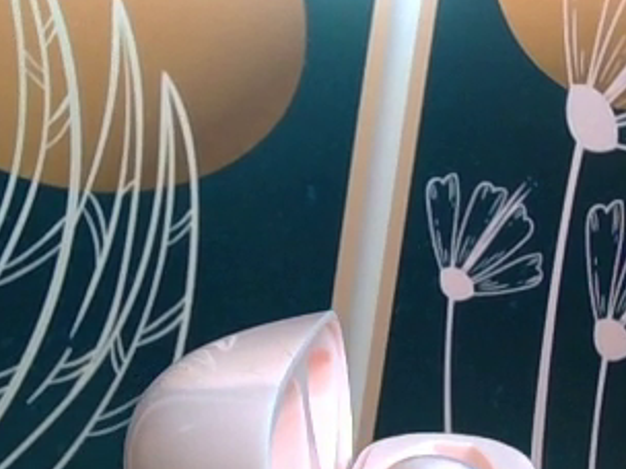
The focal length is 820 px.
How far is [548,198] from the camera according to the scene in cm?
58.1

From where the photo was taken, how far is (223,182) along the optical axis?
509 mm

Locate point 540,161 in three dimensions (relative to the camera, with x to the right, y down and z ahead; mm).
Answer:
(163, -53, 576)

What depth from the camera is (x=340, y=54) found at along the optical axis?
52.5 centimetres

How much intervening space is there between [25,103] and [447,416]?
1.096 ft

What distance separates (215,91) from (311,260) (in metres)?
0.118

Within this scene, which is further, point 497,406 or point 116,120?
point 497,406

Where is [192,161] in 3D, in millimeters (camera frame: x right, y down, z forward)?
(-69, -42, 502)

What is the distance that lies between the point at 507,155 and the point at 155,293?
256mm

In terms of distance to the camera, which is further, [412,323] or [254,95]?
[412,323]

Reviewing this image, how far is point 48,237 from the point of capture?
0.481 metres

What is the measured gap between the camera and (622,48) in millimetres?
590

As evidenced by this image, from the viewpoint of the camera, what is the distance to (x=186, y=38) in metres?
0.496

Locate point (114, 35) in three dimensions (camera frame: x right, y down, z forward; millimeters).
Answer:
(-108, -109, 484)

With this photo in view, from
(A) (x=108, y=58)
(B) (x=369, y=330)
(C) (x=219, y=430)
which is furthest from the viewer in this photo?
(B) (x=369, y=330)

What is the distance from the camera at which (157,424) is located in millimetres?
66

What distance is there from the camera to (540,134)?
574 millimetres

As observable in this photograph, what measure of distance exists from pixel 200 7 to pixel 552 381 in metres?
0.358

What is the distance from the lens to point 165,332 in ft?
1.656

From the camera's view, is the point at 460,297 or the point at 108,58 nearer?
the point at 108,58

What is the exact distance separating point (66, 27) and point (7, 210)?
4.13 inches

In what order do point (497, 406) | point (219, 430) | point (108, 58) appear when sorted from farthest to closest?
point (497, 406)
point (108, 58)
point (219, 430)
